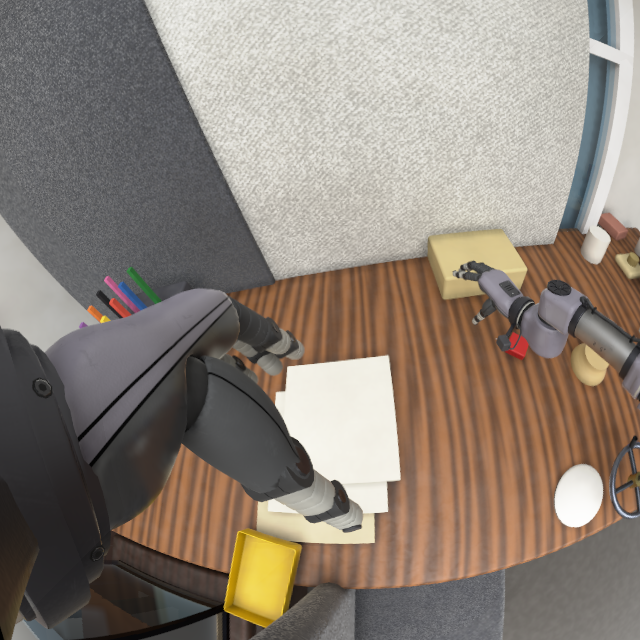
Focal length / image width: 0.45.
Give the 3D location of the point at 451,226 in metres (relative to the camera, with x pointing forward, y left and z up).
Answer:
(0.823, -0.422, 0.300)

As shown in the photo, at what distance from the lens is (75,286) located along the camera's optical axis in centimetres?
100.9

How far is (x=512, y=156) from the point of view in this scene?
598mm

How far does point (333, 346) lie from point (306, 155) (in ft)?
1.735

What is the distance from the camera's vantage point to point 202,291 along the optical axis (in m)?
0.109

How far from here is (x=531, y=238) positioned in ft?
2.689

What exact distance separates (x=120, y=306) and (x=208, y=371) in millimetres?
768

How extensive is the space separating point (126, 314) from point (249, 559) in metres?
0.703

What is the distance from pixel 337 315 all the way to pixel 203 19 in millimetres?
897

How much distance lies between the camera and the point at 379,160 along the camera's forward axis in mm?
667

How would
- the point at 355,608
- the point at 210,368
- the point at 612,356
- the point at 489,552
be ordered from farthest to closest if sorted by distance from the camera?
the point at 355,608
the point at 489,552
the point at 612,356
the point at 210,368

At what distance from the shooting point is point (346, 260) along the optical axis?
3.148 feet

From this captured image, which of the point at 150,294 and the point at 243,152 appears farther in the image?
the point at 150,294

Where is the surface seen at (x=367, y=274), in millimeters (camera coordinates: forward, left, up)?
(944, -159, 152)

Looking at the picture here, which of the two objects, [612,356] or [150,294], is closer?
[612,356]

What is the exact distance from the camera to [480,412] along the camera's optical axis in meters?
0.591

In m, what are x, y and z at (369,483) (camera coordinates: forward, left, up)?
(0.546, -0.107, -0.353)

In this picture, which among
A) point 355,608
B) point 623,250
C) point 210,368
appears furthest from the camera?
point 623,250

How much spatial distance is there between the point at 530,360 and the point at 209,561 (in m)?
0.986

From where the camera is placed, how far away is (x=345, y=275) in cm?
96.6

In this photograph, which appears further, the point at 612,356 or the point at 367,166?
the point at 367,166

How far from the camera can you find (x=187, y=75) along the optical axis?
45.8 cm

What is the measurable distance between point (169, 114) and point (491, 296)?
2.796 feet
